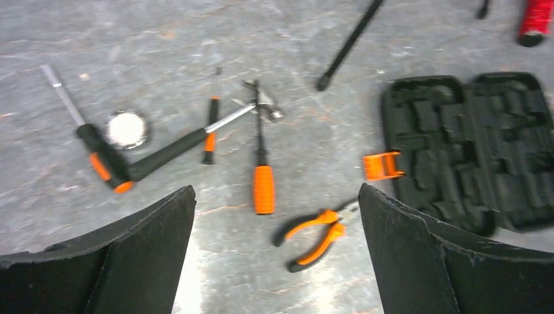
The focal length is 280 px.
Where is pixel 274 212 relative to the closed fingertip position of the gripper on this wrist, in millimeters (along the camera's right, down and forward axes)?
(-8, 55, 238)

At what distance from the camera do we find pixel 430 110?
430 millimetres

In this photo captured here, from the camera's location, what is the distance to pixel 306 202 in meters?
0.398

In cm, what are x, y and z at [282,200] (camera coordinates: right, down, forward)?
(0.1, 5.8, 39.2)

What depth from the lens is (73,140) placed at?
360 millimetres

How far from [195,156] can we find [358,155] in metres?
0.236

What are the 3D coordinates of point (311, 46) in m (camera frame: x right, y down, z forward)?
(0.046, -0.175, 0.444)

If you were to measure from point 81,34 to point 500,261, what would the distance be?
0.498m

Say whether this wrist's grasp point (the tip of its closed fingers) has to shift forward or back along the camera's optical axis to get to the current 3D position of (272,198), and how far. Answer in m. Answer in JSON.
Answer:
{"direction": "forward", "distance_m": 0.222}

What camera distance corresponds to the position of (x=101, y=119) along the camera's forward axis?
37.0 cm

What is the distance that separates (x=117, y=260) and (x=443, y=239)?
0.297 feet

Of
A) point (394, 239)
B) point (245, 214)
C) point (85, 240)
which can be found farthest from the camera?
point (245, 214)

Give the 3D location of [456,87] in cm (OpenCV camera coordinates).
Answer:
(28.0, -11.4, 45.0)

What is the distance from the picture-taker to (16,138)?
0.349 meters

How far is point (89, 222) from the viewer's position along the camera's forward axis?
34.6 cm

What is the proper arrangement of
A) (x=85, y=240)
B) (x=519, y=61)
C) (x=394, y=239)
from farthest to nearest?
(x=519, y=61) > (x=394, y=239) > (x=85, y=240)

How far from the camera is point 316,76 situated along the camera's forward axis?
0.436m

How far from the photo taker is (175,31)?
410mm

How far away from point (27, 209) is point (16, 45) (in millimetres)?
217

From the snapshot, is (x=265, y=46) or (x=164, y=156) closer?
(x=164, y=156)

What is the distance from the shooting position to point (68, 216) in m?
0.344

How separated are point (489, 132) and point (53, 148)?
0.627 m

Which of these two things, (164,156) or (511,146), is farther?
(511,146)

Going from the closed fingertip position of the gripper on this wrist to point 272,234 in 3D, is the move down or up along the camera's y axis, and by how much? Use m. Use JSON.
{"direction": "down", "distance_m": 0.084}

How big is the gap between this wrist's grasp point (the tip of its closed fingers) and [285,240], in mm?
236

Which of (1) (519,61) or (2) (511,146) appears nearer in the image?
(2) (511,146)

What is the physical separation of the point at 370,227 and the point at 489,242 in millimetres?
56
